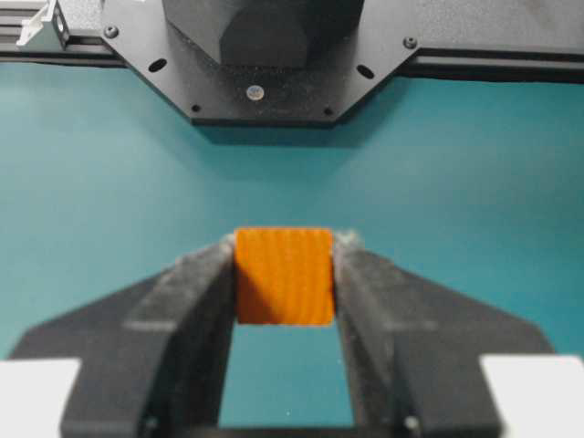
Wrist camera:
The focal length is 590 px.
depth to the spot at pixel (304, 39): 307 mm
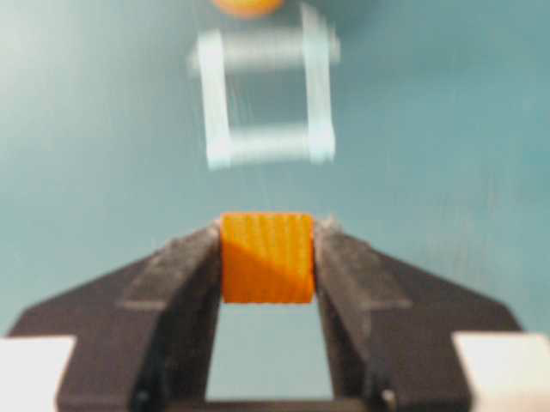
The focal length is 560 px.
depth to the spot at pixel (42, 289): 273 mm
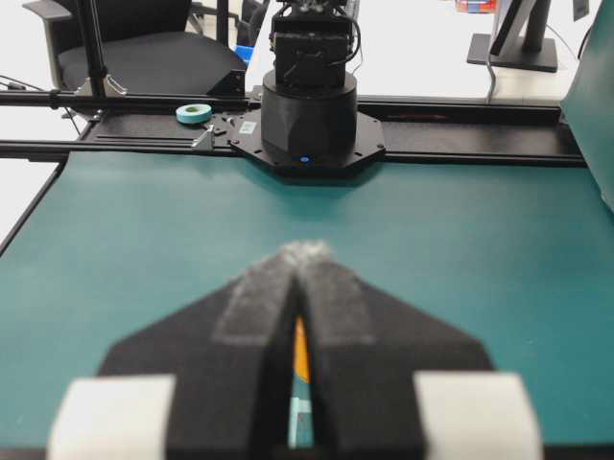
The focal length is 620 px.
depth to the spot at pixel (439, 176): 786 mm
